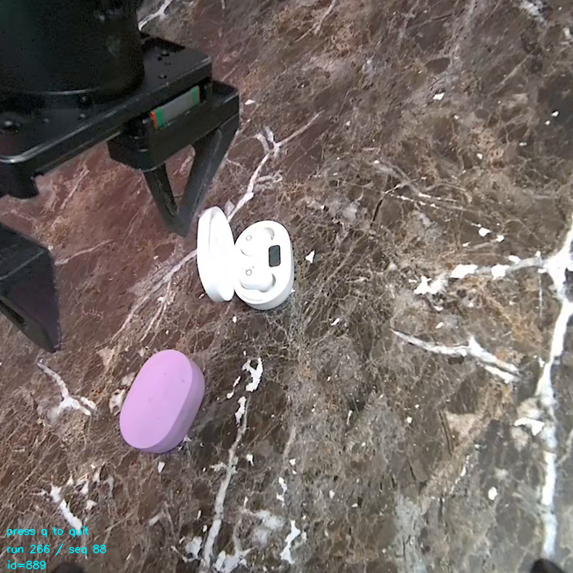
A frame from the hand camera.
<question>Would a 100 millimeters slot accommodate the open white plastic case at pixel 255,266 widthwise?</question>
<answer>Yep</answer>
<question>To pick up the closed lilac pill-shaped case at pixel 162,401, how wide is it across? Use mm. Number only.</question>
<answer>45</answer>
